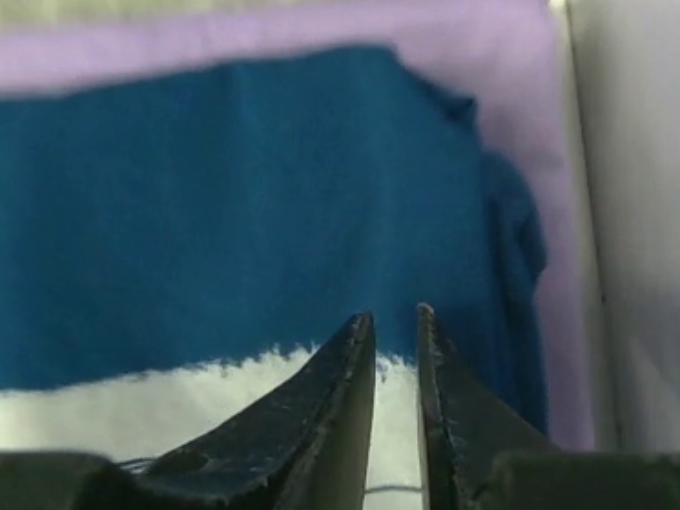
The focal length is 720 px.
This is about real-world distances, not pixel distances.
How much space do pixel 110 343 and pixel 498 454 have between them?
0.12 meters

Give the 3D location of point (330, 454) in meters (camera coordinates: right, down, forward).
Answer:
(-0.001, 0.025, 0.090)

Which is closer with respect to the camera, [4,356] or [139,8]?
[4,356]

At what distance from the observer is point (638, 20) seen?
194 mm

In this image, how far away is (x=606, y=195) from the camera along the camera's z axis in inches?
8.60

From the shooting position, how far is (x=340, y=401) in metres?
0.10

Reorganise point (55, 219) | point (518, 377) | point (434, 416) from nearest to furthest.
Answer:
point (434, 416), point (518, 377), point (55, 219)

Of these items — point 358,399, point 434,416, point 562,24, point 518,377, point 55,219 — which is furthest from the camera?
point 562,24

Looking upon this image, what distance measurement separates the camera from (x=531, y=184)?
0.20m

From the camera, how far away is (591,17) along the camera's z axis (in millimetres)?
226

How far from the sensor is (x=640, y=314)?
0.681 feet

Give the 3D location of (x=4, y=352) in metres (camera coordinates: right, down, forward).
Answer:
(-0.080, 0.023, 0.182)

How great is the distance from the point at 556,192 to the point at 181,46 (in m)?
0.12

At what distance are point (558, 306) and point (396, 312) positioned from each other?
0.06 metres

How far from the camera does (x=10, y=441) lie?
18.0 centimetres

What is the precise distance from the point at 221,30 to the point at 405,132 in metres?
0.07

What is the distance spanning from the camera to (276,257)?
17.7cm

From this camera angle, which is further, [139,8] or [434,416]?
[139,8]

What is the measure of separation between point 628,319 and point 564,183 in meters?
0.05

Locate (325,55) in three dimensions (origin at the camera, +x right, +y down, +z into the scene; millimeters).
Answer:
(-3, -50, 179)

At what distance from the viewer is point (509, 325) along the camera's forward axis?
0.540 feet

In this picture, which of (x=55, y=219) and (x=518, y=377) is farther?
(x=55, y=219)
